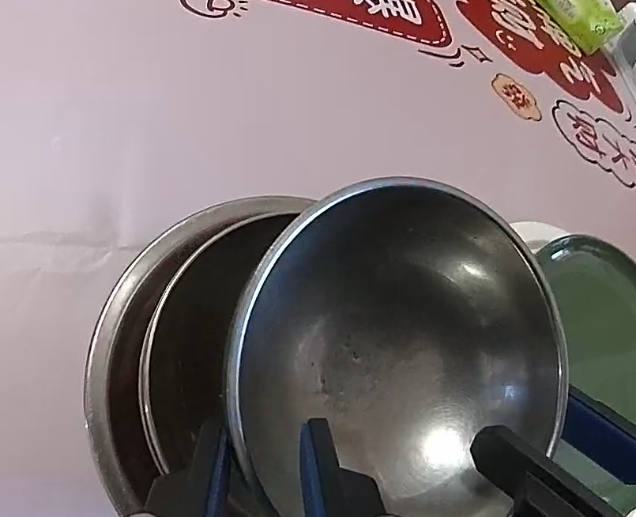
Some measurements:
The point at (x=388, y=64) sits 33.8 centimetres from the camera.
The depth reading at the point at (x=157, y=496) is 8.4 centimetres.
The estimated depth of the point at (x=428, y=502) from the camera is 14.2 centimetres.
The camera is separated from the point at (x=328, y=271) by 15.0 centimetres.
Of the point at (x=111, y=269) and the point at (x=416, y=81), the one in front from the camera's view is the point at (x=111, y=269).
